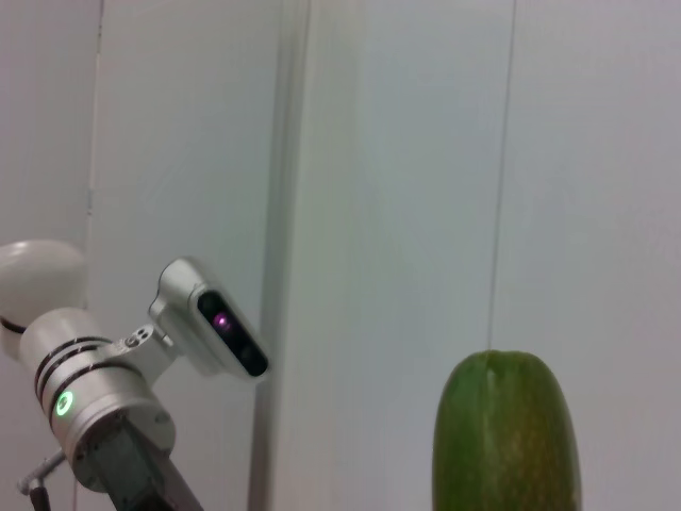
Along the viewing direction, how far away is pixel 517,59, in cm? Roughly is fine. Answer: 62 cm.
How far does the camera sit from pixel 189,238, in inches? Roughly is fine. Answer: 56 in.
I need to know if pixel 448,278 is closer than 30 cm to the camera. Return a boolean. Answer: False
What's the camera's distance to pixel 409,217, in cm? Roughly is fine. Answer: 80 cm.
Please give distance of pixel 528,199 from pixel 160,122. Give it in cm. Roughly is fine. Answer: 104 cm.
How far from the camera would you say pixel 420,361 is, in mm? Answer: 747 mm.
